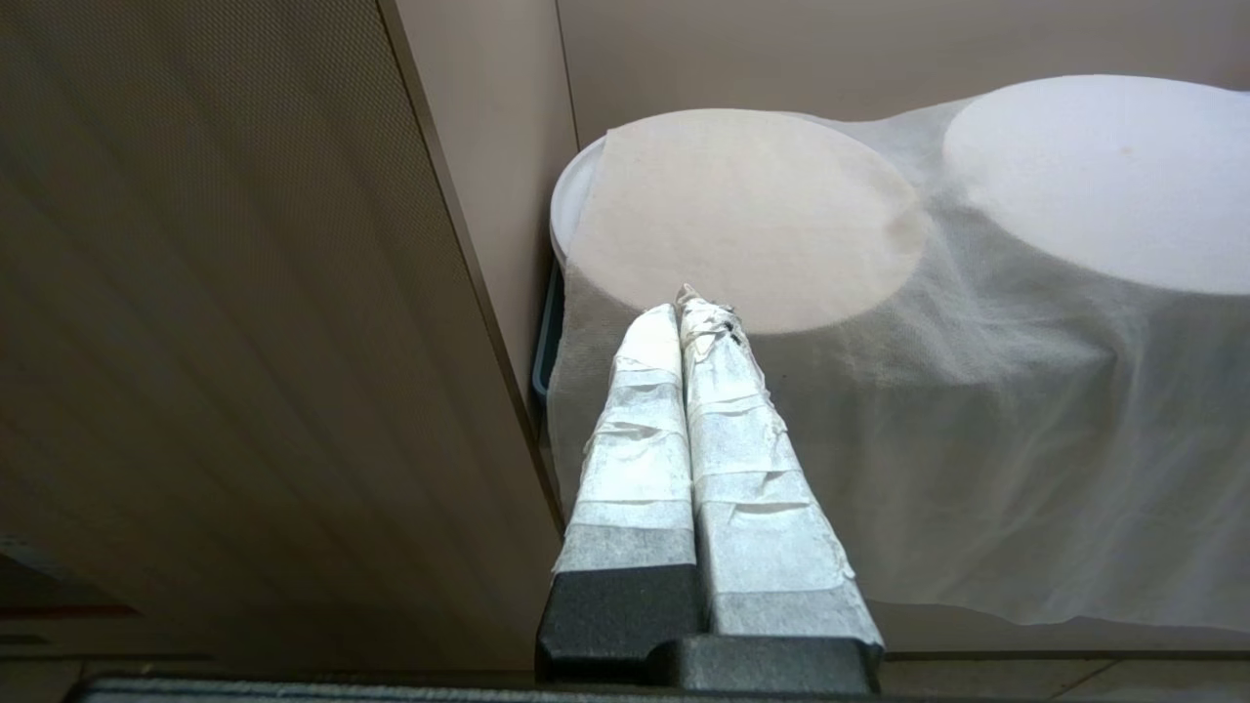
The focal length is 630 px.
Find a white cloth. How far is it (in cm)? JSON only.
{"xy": [1013, 411], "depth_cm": 35.3}
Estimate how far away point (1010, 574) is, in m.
0.465
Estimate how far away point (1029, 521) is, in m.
0.418
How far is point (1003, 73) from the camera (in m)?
0.559
